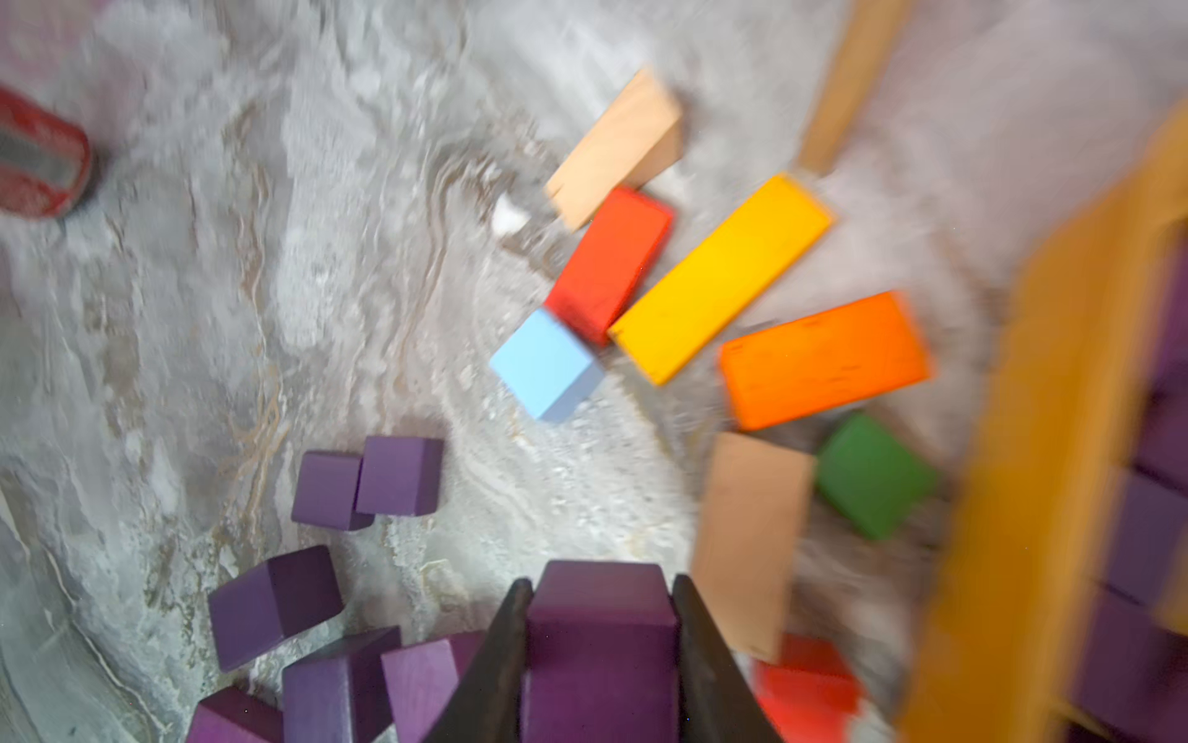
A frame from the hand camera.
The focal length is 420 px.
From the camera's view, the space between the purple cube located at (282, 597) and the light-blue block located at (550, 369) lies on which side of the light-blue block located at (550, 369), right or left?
Left
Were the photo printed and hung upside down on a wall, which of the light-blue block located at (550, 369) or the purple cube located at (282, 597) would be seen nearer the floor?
The light-blue block
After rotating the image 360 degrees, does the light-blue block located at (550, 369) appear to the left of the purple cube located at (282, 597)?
No
